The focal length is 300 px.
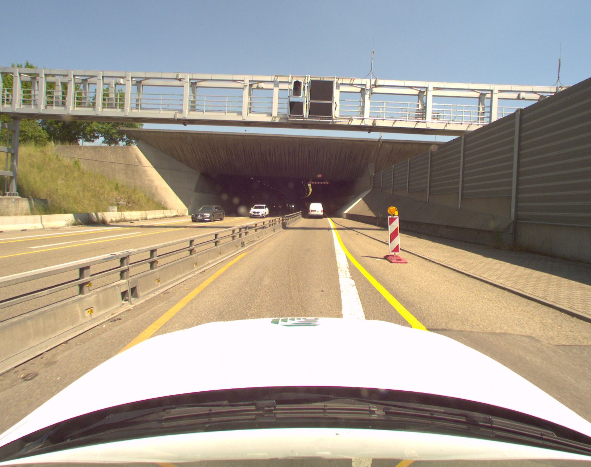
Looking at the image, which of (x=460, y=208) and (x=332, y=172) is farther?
(x=332, y=172)

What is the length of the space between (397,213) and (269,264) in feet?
53.9

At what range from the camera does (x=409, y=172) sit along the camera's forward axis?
23.3 meters

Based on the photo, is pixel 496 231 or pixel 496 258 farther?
pixel 496 231

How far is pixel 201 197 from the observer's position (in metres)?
41.7

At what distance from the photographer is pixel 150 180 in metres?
35.2

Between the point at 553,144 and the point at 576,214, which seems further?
the point at 553,144

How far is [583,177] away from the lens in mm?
8776

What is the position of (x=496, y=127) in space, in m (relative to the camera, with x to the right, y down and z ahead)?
(8.76, -4.56, 12.75)

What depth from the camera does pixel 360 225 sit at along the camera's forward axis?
84.7 ft

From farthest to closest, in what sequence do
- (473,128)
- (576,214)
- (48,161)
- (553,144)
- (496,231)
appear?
1. (48,161)
2. (473,128)
3. (496,231)
4. (553,144)
5. (576,214)

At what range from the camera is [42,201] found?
20567 mm

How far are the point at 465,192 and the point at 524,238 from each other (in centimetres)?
479

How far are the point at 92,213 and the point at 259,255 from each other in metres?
19.1

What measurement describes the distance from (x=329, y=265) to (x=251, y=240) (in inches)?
184

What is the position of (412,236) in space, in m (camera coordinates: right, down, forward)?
(6.57, 0.12, 16.95)

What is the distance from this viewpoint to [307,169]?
1523 inches

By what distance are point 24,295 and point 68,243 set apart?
35.6 ft

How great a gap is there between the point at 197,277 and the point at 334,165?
33.2 meters

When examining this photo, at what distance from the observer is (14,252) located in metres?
9.48

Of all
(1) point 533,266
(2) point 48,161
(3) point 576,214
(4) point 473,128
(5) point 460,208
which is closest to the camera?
(1) point 533,266

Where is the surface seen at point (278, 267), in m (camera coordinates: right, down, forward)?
(-0.44, 0.84, 7.79)

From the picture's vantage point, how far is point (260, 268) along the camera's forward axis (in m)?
7.62
